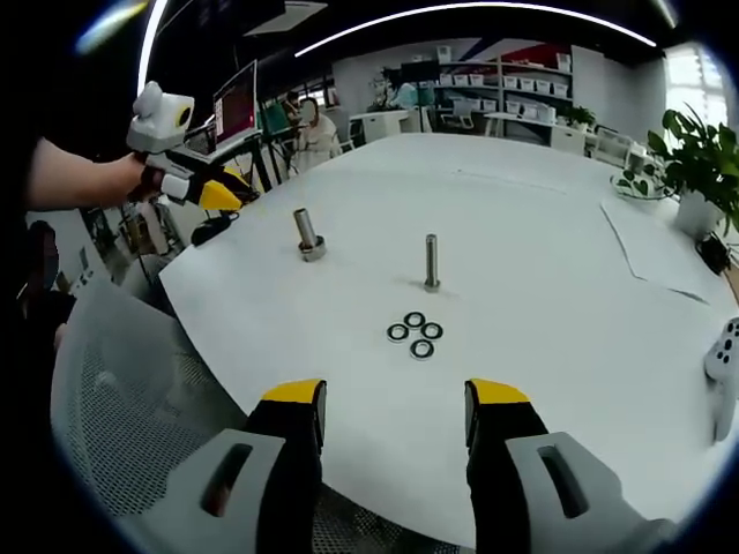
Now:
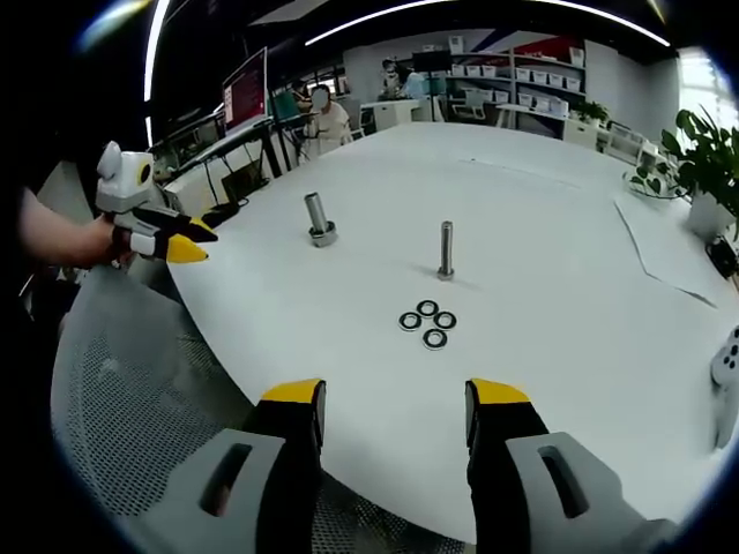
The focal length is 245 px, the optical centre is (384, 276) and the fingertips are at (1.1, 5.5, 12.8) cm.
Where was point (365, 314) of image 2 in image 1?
[354, 326]
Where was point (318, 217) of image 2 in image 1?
[307, 232]
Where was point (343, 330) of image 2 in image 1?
[334, 342]
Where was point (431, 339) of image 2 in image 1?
[418, 350]
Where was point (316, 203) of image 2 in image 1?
[305, 219]
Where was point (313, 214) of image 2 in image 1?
[302, 229]
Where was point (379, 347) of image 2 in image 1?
[369, 358]
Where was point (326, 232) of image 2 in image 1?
[315, 247]
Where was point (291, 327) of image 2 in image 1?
[282, 339]
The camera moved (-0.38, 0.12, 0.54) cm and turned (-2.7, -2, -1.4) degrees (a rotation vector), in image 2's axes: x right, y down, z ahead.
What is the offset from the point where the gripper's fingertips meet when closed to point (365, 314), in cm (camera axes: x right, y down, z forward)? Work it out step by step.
In image 1: (354, 326)
Lens distortion: small
With the camera's turn undone = (354, 326) rotated by (2.7, 2, 1.4) degrees = (362, 313)
Parallax in x = 362 - 365 = -3 px, too small to triangulate
Estimated depth ~ 21.9 cm
Right of the camera = (x - centre x) * depth / focal length = (365 - 384) * 21.9 / 245 = -1.7 cm
Down from the camera = (y - centre y) * depth / focal length = (314 - 276) * 21.9 / 245 = 3.4 cm
Offset = (right, down, depth) - fingertips = (-1.7, 3.4, 21.9) - (1.1, 5.5, 12.8) = (-2.8, -2.1, 9.1) cm
Between the fingers? no
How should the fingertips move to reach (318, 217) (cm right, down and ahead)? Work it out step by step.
In image 1: (307, 232)
Lens distortion: small
With the camera's turn undone = (307, 232) rotated by (2.7, 2, 1.4) degrees = (317, 219)
Parallax in y = 219 - 217 = 2 px, too small to triangulate
Estimated depth ~ 29.0 cm
Right of the camera ~ -8.3 cm
Down from the camera ~ -7.3 cm
Offset = (right, down, depth) - fingertips = (-8.3, -7.3, 29.0) - (1.1, 5.5, 12.8) = (-9.4, -12.8, 16.2) cm
Between the fingers? no
